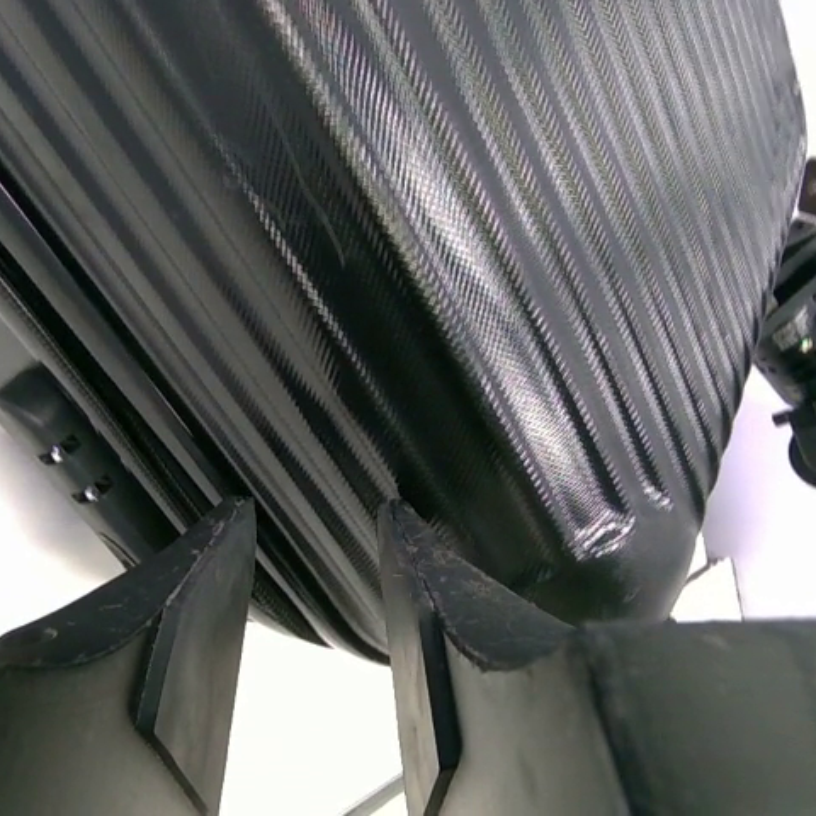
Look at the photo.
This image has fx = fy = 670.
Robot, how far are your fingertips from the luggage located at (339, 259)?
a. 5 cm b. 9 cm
a
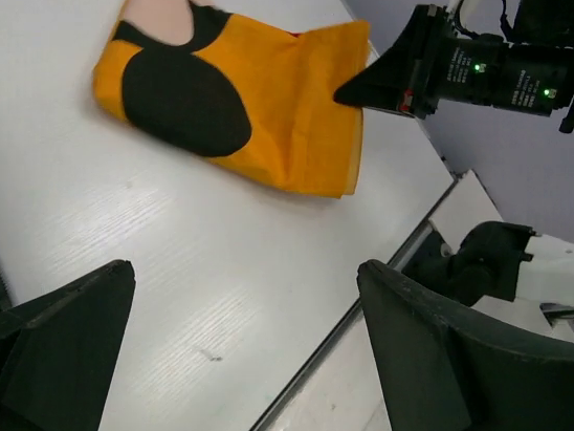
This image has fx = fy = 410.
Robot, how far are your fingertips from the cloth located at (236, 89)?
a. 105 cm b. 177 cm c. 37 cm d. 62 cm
c
